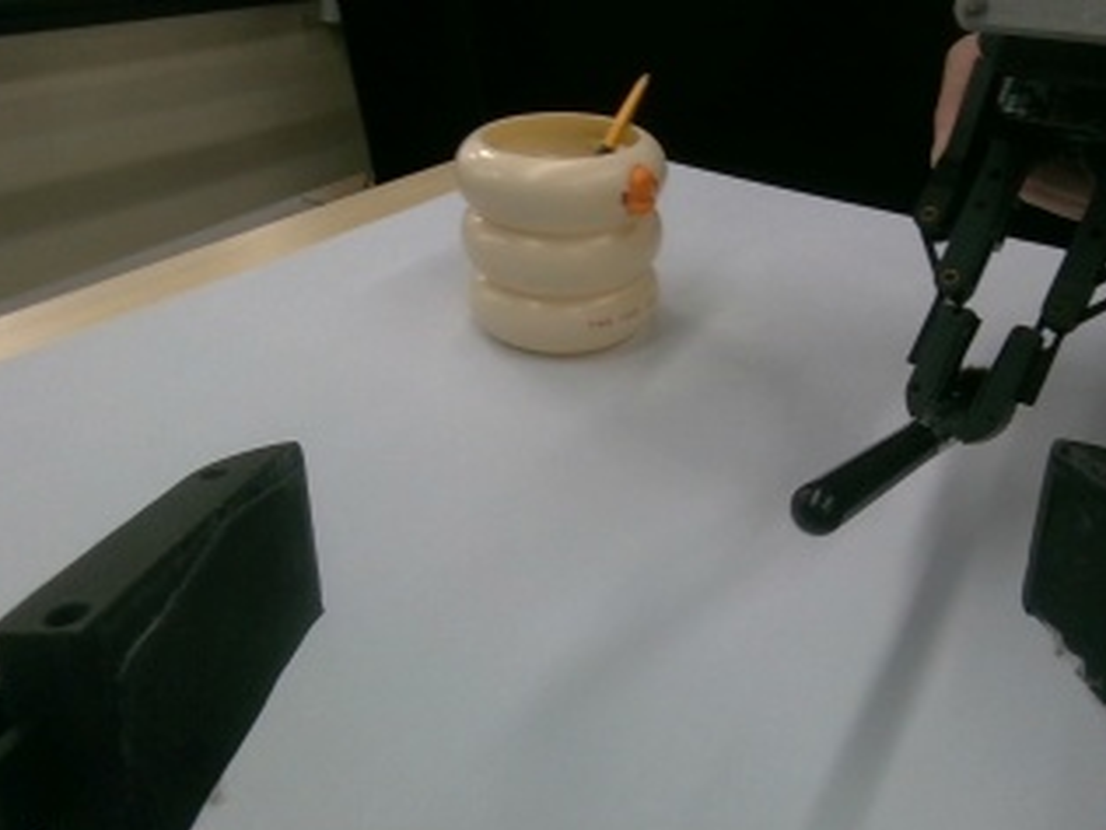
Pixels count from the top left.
How wide is the holder from the gripper's point of view in cm?
=> 9.8 cm
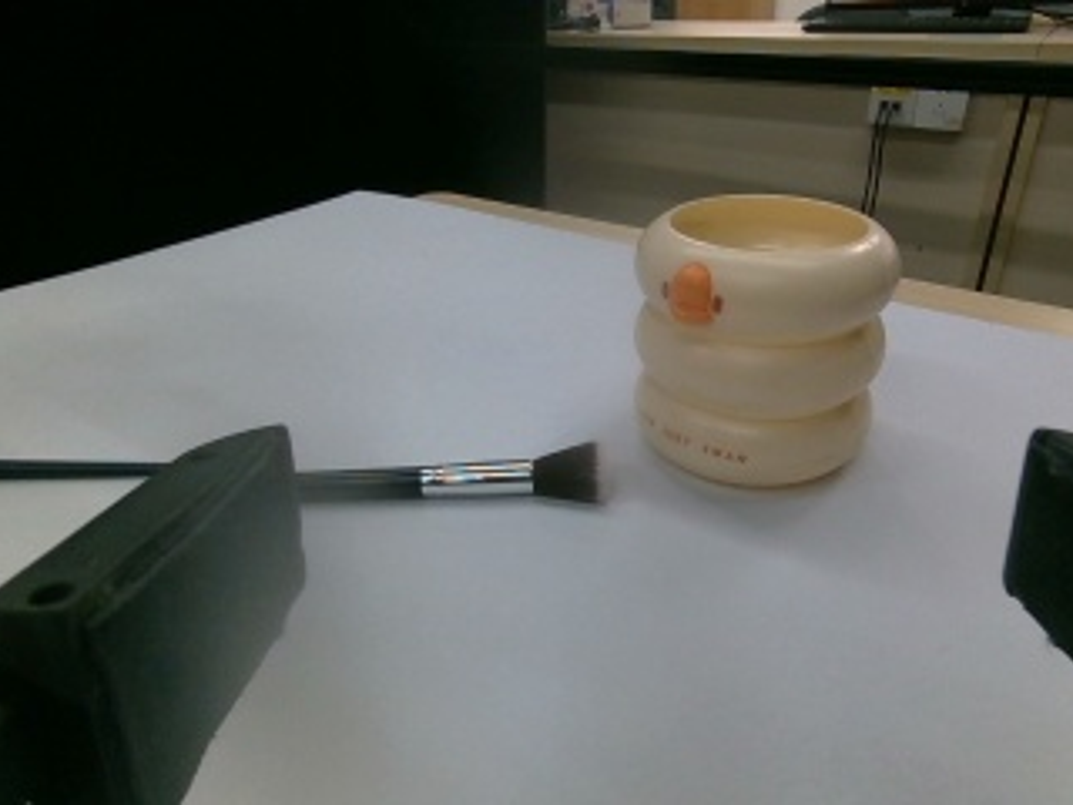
How wide is the cup from the gripper's point of view in cm?
=> 9.6 cm
